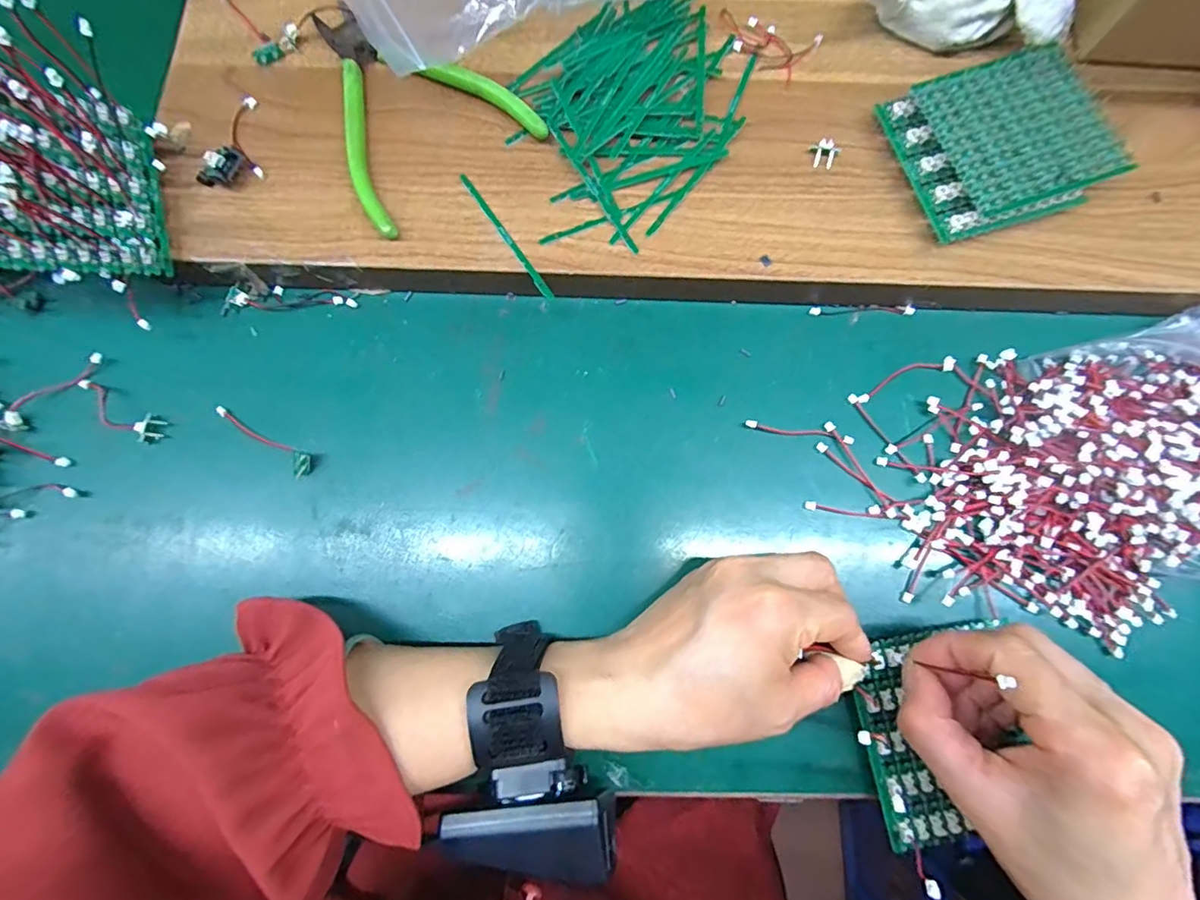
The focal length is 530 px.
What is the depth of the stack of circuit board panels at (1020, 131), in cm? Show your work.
Edge pixels: (911, 189), (1094, 96)
True span ≈ 10.8 cm
Span in pixels = sqrt((1094 - 911)^2 + (189 - 96)^2) = 205 px
Distance from the camera = focal length * true span / span in pixels = 530 * 10.8 / 205 = 27.9 cm
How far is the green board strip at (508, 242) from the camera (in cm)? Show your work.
Edge pixels: (461, 173), (551, 299)
True span ≈ 8.2 cm
Span in pixels = sqrt((551 - 461)^2 + (299 - 173)^2) = 155 px
Distance from the camera = focal length * true span / span in pixels = 530 * 8.2 / 155 = 28.0 cm
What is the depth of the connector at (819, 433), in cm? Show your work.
Edge pixels: (742, 423), (853, 438)
True span ≈ 6.0 cm
Span in pixels = sqrt((853 - 742)^2 + (438 - 423)^2) = 112 px
Distance from the camera = focal length * true span / span in pixels = 530 * 6.0 / 112 = 28.4 cm
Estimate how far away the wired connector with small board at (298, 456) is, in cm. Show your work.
Edge pixels: (215, 412), (313, 465)
True span ≈ 6.0 cm
Span in pixels = sqrt((313 - 215)^2 + (465 - 412)^2) = 111 px
Distance from the camera = focal length * true span / span in pixels = 530 * 6.0 / 111 = 28.6 cm
